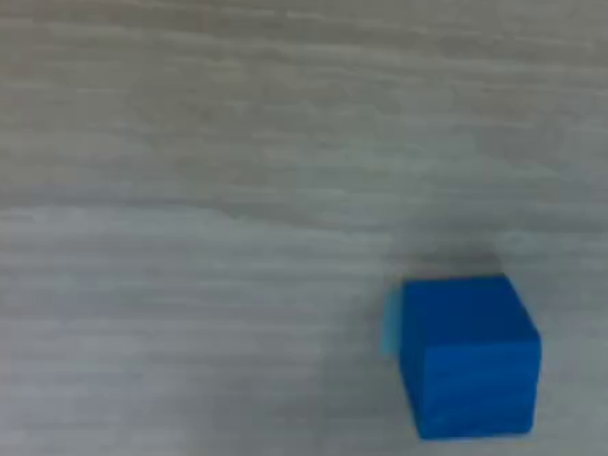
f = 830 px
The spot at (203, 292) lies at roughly 191 mm from the camera.
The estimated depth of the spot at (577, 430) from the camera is 218 mm.
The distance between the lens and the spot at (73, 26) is 162 mm.
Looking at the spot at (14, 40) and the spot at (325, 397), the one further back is the spot at (325, 397).
